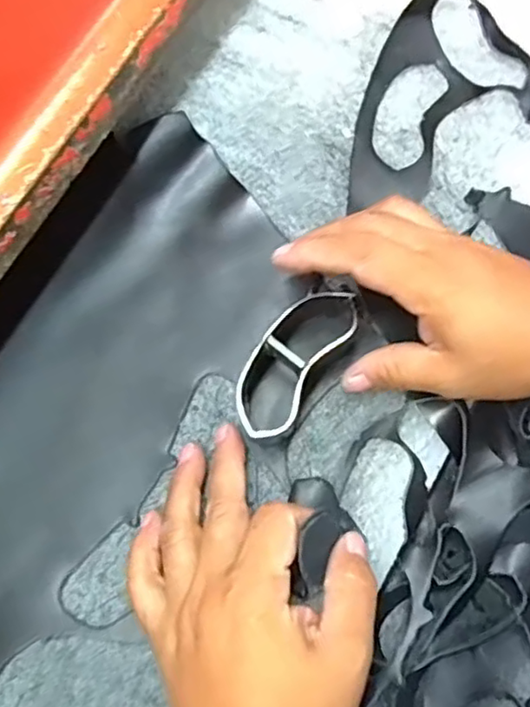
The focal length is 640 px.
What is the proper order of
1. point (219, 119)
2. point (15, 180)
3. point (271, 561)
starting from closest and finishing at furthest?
point (271, 561) < point (15, 180) < point (219, 119)

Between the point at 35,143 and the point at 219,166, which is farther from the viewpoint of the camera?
the point at 219,166

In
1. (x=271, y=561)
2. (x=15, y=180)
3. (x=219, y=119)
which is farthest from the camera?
(x=219, y=119)

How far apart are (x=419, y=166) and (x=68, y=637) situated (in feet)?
1.039

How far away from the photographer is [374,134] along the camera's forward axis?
1.275ft

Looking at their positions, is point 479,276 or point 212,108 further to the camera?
point 212,108

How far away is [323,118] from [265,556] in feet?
0.866

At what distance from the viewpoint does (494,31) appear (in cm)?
40.1

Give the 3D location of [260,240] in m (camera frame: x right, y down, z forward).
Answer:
(-0.002, -0.065, 0.372)

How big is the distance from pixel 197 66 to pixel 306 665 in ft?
1.143

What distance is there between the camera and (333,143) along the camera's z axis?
1.275 ft

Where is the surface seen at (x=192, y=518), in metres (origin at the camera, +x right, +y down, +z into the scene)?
(-0.034, 0.078, 0.305)

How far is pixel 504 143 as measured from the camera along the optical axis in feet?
1.258

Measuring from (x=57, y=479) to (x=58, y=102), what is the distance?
18.9cm

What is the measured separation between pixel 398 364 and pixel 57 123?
0.204 meters

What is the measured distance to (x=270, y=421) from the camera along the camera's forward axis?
34.8cm

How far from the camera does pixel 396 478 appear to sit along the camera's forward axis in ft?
1.078

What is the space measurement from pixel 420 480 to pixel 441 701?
0.377 ft

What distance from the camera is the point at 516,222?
1.206ft

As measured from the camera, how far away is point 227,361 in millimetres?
351

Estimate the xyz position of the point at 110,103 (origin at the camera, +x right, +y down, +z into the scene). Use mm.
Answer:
(-79, -128, 334)

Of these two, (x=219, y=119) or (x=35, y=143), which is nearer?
(x=35, y=143)

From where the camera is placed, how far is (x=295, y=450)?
1.103 feet
